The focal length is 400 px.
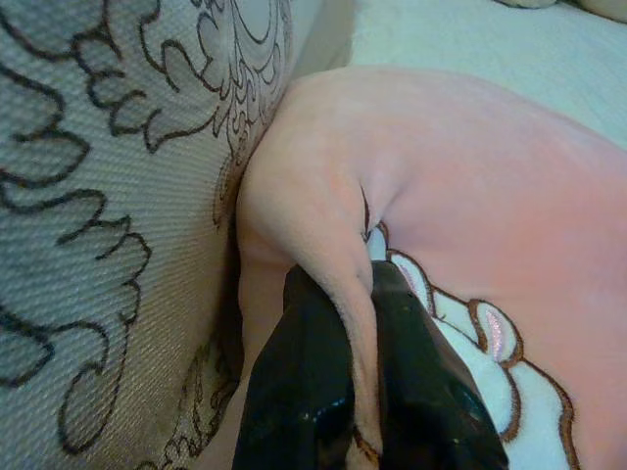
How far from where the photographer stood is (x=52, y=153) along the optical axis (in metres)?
0.06

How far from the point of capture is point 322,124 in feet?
0.41

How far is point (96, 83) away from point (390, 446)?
7.6 centimetres

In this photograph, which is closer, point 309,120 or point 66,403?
point 66,403

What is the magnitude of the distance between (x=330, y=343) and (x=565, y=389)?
0.242 feet

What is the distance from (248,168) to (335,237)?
49 mm

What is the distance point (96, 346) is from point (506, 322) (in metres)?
0.10

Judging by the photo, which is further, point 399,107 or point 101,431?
point 399,107

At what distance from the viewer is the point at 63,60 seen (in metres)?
0.06

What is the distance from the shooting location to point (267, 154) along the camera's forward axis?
11.7cm

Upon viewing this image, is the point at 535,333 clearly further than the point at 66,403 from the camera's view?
Yes

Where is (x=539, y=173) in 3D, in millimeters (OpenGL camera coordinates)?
(75, 22, -135)

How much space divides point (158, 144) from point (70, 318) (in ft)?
0.12

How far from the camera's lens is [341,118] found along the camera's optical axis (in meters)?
0.12

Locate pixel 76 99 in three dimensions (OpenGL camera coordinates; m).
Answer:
(-0.040, 0.023, -0.064)

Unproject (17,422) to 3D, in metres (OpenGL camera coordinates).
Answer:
(-0.051, -0.031, -0.066)

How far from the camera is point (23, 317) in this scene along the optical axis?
0.06 m

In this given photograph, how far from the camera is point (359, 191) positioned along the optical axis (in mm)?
109

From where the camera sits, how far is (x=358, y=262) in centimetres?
7.5

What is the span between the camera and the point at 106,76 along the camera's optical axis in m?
0.07

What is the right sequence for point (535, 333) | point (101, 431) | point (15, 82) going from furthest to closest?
point (535, 333) → point (101, 431) → point (15, 82)

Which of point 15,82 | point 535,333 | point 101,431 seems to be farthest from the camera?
point 535,333

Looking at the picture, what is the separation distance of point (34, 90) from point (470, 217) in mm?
111
